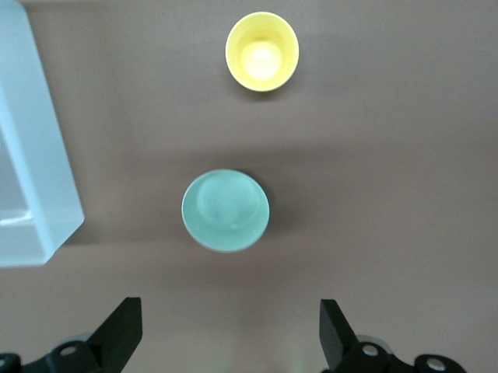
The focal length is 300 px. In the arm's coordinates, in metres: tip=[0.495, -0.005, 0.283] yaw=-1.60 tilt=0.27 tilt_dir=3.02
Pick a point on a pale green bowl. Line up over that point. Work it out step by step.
Pale green bowl: at (226, 207)
Spot straight below the gripper: (248, 162)
Gap right in the image ≈ -0.036 m
Gap up in the image ≈ -0.068 m
Image right, in the arm's axes = (cos(yaw), sin(yaw)) = (cos(-1.60), sin(-1.60)) = (-0.029, -1.000)
Image up, in the arm's axes = (-sin(yaw), cos(yaw)) = (1.000, -0.029)
Move = gap right × image right + gap up × image up = -0.036 × (-0.029, -1.000) + (-0.068) × (1.000, -0.029) = (-0.067, 0.038) m
New position = tip + move = (0.495, -0.005) + (-0.067, 0.038) = (0.428, 0.033) m
Length of the move = √((-0.067)² + 0.038²) = 0.077 m
Lined up already (within 0.02 m)? 0.077 ≥ 0.02, so no
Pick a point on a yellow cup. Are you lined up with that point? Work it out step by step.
Yellow cup: at (261, 50)
Spot straight below the gripper: (248, 162)
Gap right in the image ≈ 0.020 m
Gap up in the image ≈ 0.147 m
Image right, in the arm's axes = (cos(yaw), sin(yaw)) = (cos(-1.60), sin(-1.60)) = (-0.029, -1.000)
Image up, in the arm's axes = (-sin(yaw), cos(yaw)) = (1.000, -0.029)
Move = gap right × image right + gap up × image up = 0.020 × (-0.029, -1.000) + 0.147 × (1.000, -0.029) = (0.146, -0.024) m
New position = tip + move = (0.495, -0.005) + (0.146, -0.024) = (0.641, -0.029) m
Length of the move = √(0.146² + (-0.024)²) = 0.148 m
Lined up (within 0.02 m)? 0.148 ≥ 0.02, so no
